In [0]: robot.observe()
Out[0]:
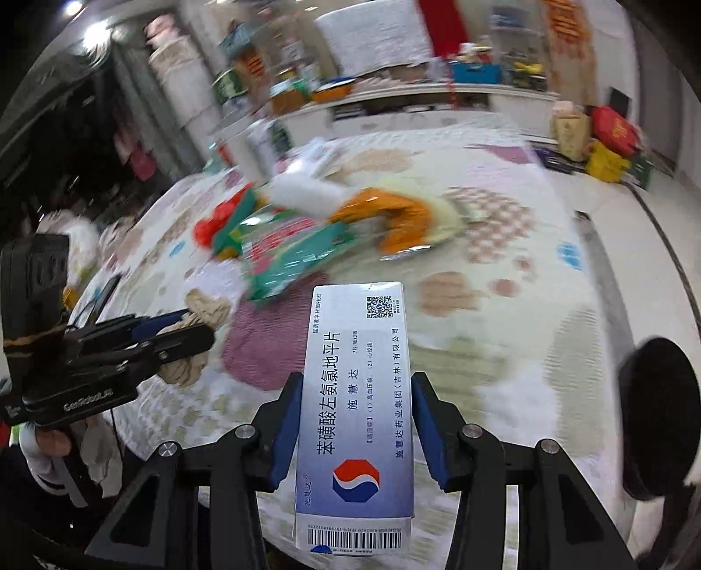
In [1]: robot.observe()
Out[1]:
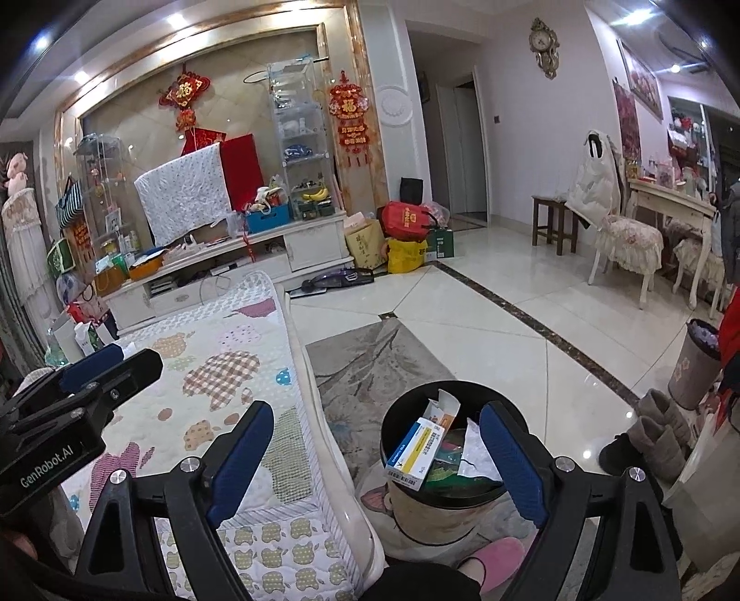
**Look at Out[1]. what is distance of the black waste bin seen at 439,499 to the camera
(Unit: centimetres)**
26.3 cm

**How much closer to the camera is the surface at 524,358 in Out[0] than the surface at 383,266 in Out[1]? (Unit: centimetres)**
187.2 cm

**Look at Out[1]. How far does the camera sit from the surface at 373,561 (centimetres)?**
16.6 cm

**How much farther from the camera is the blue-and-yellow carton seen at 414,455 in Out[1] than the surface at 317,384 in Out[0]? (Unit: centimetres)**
18.6 cm

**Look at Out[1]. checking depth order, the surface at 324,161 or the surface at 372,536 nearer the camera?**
the surface at 372,536

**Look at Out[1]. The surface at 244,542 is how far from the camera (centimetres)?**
16.6 cm

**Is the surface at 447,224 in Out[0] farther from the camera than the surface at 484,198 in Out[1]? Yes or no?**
no

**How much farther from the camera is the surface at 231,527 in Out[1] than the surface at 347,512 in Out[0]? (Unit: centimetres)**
10.2 cm

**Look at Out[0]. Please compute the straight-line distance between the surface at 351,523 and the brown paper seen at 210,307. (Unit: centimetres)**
16.3 cm

